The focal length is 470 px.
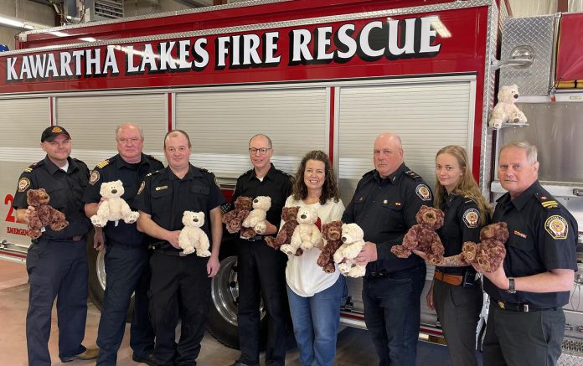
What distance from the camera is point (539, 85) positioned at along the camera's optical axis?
374 cm

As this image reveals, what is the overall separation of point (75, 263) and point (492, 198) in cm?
336

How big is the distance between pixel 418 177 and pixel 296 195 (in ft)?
2.78

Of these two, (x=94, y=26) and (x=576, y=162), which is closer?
(x=576, y=162)

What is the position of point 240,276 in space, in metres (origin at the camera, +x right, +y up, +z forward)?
(-0.40, -0.74, 3.68)

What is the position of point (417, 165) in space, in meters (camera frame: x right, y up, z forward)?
(0.94, 0.13, 3.48)

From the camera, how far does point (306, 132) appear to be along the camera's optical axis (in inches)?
153

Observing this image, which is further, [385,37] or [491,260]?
[385,37]

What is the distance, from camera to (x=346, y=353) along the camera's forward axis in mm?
4277

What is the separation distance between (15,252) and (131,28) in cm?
298

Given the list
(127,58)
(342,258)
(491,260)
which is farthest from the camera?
(127,58)

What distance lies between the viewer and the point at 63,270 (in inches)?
143

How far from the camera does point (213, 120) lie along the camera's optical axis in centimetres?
429

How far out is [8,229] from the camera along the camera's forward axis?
557cm

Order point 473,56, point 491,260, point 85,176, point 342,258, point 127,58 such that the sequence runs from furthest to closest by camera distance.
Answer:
point 127,58 → point 85,176 → point 473,56 → point 342,258 → point 491,260

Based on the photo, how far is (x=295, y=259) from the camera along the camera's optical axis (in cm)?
326

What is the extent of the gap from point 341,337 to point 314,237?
2.03 meters

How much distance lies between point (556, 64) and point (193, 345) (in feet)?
11.8

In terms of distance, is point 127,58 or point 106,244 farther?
point 127,58

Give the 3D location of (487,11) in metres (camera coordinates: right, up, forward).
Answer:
(1.35, 1.19, 3.23)

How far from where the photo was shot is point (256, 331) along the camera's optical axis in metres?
3.76

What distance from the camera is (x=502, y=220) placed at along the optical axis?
97.4 inches

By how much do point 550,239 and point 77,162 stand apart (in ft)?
11.4
